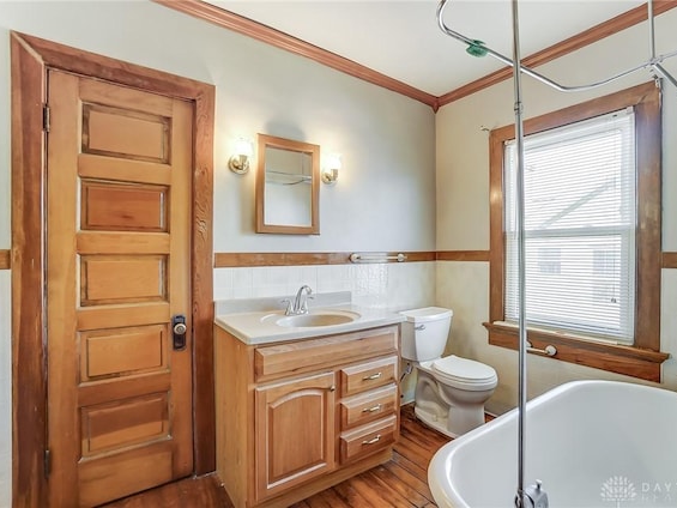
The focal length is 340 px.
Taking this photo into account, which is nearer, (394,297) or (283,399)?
(283,399)

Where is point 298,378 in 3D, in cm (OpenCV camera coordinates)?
(-18, 59, 163)

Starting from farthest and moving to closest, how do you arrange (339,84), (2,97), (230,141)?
(339,84), (230,141), (2,97)

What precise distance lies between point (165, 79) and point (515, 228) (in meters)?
2.31

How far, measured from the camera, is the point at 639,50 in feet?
5.91

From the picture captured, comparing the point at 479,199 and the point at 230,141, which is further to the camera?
the point at 479,199

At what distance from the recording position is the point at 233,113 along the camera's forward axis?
1.99m

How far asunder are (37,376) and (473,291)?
2.62 metres

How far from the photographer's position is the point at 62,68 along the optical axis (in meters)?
1.59

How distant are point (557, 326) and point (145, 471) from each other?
2.52 m

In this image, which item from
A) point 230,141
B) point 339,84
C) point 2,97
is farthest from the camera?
point 339,84

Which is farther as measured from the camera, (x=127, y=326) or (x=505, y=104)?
(x=505, y=104)

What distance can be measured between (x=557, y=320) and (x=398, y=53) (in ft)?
6.68

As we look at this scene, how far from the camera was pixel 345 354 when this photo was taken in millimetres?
1765

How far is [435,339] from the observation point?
246 centimetres

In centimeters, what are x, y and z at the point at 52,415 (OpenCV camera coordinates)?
(-129, 73, 159)

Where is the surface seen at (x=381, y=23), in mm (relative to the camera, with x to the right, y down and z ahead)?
(250, -1320, 1964)

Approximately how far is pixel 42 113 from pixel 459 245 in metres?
2.63

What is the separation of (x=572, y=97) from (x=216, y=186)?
86.5 inches

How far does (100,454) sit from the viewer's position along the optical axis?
1.69 metres

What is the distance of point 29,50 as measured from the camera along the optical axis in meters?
1.51

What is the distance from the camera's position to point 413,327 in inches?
93.1

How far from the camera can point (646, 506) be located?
1.46 metres
